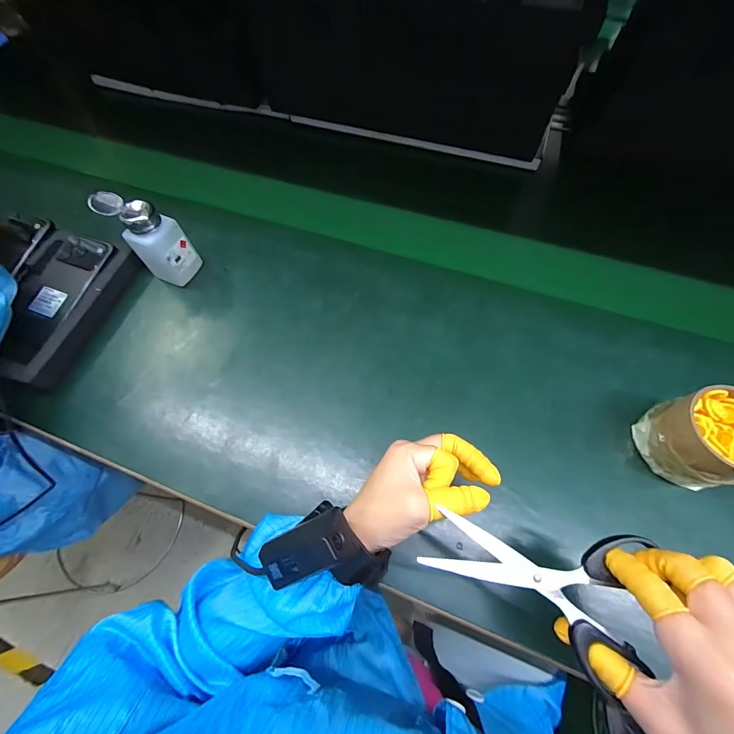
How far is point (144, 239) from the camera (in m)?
0.404
